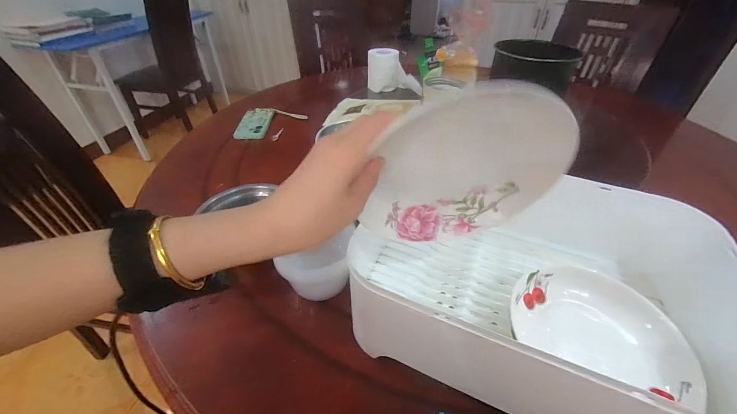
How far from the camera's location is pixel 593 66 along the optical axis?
47.81 inches

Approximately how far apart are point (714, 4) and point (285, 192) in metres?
2.504

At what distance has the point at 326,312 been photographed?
1.464 feet

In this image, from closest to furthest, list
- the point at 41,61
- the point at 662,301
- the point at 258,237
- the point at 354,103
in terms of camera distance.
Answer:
the point at 258,237
the point at 662,301
the point at 354,103
the point at 41,61

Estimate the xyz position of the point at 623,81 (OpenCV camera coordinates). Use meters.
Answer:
(0.936, -0.462, 1.163)

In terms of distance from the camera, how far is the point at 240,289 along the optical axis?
0.466 metres

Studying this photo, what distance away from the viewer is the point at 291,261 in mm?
435

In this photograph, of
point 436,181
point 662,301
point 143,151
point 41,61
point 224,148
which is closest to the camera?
point 436,181

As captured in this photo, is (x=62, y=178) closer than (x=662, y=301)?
No

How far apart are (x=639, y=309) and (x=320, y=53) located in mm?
1404

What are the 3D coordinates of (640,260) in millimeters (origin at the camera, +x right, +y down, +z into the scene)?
(379, 74, 441)

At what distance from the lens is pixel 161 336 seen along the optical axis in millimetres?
409

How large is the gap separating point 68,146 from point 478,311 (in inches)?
48.41

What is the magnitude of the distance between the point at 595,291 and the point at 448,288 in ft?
0.572

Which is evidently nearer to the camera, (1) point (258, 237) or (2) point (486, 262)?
(1) point (258, 237)

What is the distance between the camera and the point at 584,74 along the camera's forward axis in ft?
4.067

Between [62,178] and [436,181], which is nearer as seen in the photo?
[436,181]

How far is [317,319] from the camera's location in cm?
44.0

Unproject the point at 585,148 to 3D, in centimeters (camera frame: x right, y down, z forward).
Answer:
(84.3, -22.8, 123.3)

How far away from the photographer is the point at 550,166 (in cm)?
28.9

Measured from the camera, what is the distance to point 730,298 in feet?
1.063

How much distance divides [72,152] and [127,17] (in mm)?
1709

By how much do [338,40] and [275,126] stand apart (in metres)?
0.767
